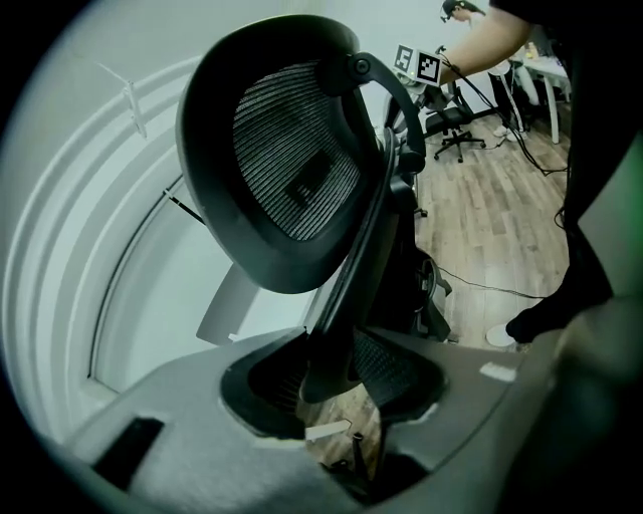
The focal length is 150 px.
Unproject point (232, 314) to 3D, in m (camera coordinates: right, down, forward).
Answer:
(-0.593, 0.395, 0.857)

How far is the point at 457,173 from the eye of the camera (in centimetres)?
122.5

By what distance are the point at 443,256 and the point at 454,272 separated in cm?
16.1

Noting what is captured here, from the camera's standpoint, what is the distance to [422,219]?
1.294m

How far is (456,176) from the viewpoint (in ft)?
3.990

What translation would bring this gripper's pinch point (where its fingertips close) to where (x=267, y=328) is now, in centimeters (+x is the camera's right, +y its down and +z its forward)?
(-27.8, 30.5, 54.8)

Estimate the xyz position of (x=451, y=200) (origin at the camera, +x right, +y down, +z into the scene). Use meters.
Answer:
(1.207, -0.510, 1.149)

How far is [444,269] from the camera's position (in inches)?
36.40

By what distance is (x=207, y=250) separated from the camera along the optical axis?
102.0 centimetres

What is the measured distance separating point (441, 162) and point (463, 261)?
1488mm

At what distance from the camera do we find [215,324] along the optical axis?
0.780m

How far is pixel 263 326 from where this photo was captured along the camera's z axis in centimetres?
69.6

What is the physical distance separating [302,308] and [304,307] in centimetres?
1.1

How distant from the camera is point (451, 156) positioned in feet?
4.597

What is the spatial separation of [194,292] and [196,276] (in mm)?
124

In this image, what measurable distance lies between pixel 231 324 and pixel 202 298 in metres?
0.375

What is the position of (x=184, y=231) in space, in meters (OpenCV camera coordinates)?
(-1.063, -0.171, 0.908)

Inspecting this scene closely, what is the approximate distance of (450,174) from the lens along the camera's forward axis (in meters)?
1.293

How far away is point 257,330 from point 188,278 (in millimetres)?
730
